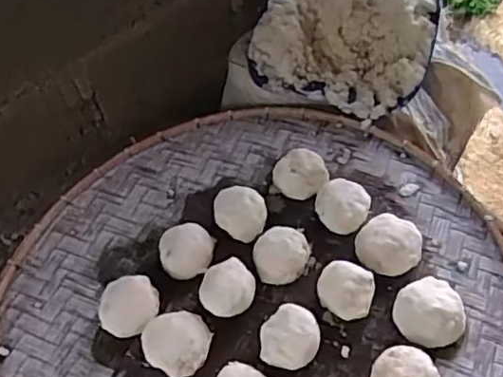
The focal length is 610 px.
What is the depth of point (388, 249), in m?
0.85
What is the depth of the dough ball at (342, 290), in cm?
82.0
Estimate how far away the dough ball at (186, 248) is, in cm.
89.1
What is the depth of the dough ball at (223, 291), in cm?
82.8
